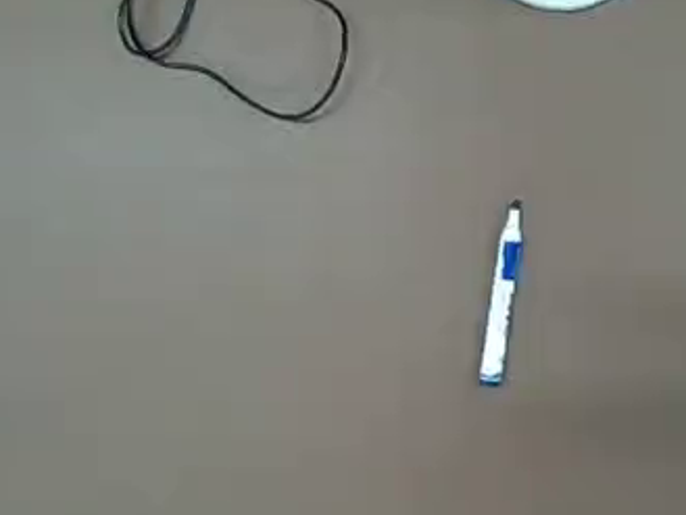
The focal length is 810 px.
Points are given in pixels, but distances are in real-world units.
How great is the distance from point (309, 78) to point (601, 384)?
1.024 ft

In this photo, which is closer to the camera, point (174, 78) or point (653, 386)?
point (653, 386)

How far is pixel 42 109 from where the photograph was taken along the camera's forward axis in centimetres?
63.6

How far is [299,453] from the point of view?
0.620m

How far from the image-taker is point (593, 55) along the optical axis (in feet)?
1.883

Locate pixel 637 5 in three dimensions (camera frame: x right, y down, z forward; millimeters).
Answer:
(211, -182, 568)

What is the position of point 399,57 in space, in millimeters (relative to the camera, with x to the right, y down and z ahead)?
(42, -144, 595)

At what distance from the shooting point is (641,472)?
0.582 metres

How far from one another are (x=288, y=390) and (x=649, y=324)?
27.6 centimetres

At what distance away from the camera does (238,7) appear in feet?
2.005

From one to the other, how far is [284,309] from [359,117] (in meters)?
0.152

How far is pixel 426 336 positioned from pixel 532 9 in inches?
9.83

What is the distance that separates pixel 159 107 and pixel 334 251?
0.164m

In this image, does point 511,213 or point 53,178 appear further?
point 53,178

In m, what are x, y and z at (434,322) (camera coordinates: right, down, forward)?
(0.069, 0.048, 0.600)

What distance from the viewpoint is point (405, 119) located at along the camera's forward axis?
597 mm

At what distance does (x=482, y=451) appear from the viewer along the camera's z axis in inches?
23.58

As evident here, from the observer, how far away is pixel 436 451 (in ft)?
1.982

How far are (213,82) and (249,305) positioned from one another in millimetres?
164

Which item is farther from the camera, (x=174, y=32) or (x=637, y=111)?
(x=174, y=32)

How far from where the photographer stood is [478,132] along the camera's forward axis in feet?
1.933
